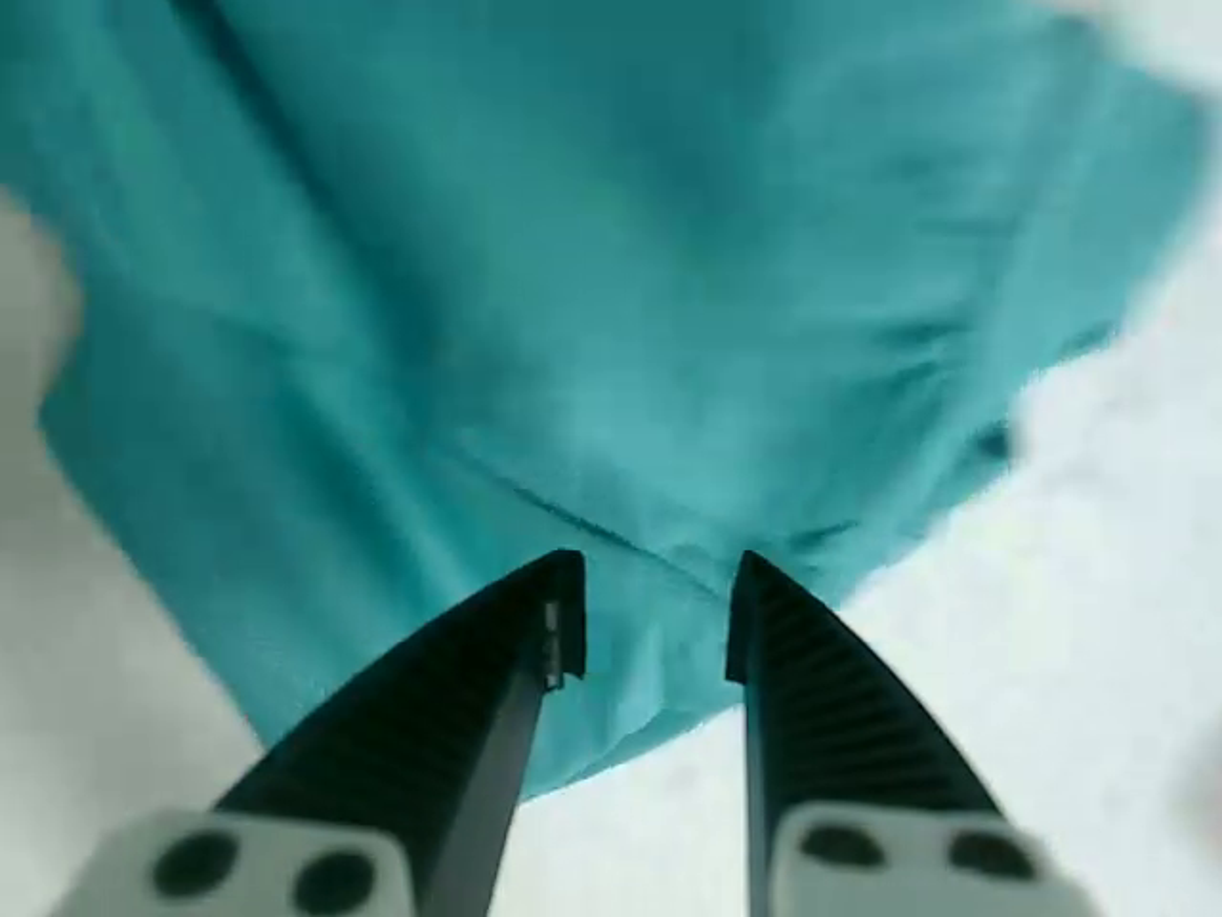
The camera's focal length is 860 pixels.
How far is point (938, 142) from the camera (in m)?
0.145
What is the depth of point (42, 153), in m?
0.144
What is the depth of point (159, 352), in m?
0.155
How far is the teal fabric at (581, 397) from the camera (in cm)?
15.7
